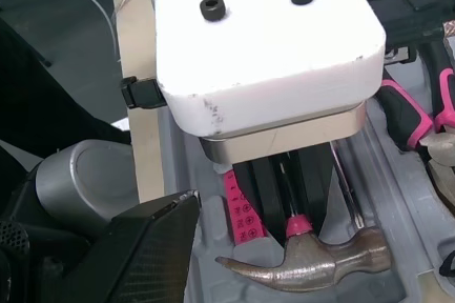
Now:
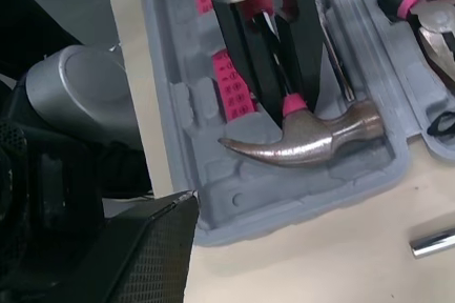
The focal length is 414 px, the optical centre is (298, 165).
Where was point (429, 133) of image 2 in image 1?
[441, 273]
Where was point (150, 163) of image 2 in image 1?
hidden
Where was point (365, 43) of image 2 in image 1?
[375, 172]
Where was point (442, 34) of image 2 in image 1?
[452, 167]
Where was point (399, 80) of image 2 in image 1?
[410, 212]
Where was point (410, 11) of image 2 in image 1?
[419, 142]
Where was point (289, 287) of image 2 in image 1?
out of view
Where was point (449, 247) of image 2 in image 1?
out of view
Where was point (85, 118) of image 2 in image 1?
[91, 213]
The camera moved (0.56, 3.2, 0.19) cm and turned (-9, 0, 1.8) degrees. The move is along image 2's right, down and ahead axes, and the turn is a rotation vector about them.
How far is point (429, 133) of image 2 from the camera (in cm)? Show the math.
Same point in image 1: (441, 273)
Lens distortion: small
Corrected for the turn = (441, 273) rotated by (9, 0, -1.8) degrees = (439, 201)
Shift in y = 201 − 133 = 68 px
Pixels from centre = 201 − 165 = 36 px
Depth = (focal length × move down − pixels from centre × move ahead) ÷ shift = (414 × 3.2 − 36 × 0.19) ÷ 68 = (1324.8 − 6.84) ÷ 68 = 1317.96 ÷ 68 = 19.4 cm
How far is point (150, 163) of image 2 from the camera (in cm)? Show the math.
Same point in image 1: hidden, so can't triangulate
Depth ≈ 24.2 cm
